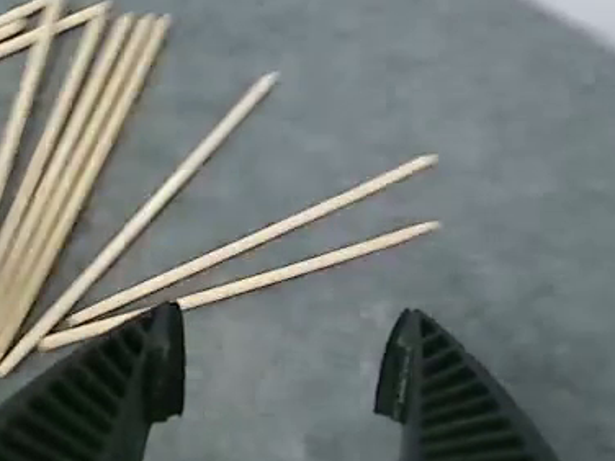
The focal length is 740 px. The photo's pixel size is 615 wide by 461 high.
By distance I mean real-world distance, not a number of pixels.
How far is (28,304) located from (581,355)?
24.6cm

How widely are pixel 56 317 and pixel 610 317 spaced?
0.251 m

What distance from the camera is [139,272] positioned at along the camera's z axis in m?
0.329

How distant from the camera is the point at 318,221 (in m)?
0.352

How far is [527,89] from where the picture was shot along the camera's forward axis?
0.395 meters

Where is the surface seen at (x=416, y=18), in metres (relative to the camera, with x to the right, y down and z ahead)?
(0.057, -0.112, 0.396)

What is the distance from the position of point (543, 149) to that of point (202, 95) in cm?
17.2

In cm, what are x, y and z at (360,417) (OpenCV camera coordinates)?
(2.2, 8.0, 32.8)

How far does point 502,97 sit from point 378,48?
68 mm

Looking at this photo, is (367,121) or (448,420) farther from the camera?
(367,121)

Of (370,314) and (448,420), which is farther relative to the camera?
(370,314)

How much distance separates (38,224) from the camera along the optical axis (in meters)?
0.324

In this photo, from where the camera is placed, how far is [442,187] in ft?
1.212

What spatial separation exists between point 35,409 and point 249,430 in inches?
8.98

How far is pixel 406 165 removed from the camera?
37.0cm

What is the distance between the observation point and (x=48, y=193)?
0.328 m

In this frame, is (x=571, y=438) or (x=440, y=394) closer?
(x=440, y=394)

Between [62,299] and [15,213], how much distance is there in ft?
0.152

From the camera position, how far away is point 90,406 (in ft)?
0.329

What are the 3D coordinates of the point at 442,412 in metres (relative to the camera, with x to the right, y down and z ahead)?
(0.018, 0.024, 0.103)

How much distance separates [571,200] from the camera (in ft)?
1.246
